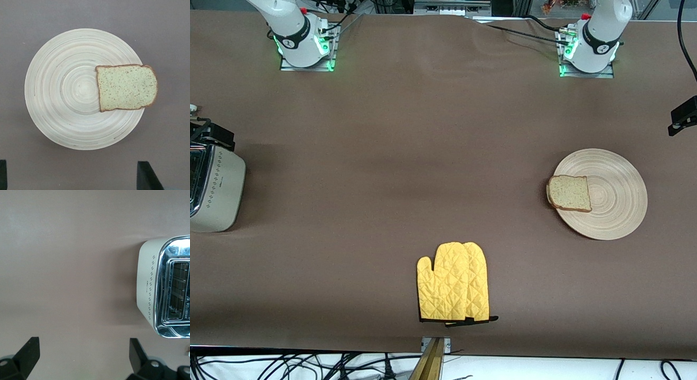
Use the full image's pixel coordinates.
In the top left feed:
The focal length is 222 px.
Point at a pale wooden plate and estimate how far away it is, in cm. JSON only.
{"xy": [58, 93], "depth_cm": 56.0}
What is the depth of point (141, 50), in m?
0.569
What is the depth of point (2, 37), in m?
0.550
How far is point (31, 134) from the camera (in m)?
0.583
